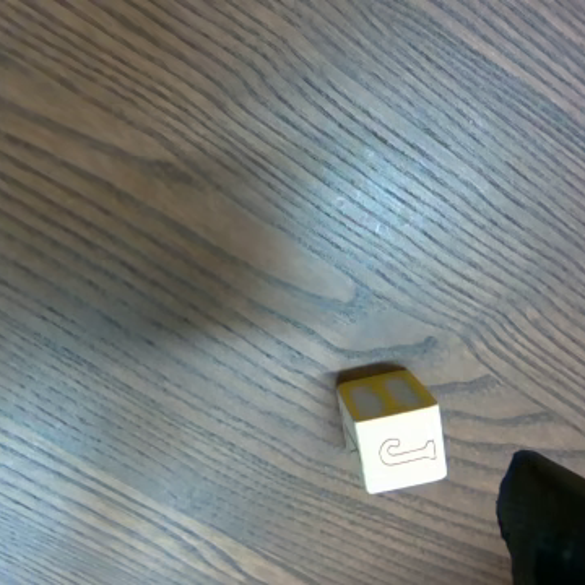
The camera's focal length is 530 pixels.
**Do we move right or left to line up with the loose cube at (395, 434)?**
Right.

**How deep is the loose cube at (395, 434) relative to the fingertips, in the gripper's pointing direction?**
7.1 centimetres.

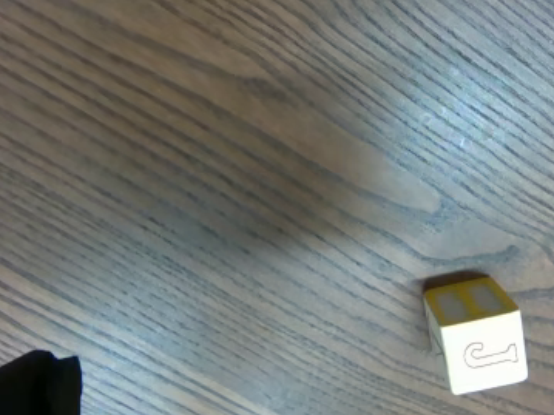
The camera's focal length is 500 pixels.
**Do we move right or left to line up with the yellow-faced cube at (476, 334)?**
Right.

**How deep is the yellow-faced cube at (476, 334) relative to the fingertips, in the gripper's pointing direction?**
7.2 centimetres.

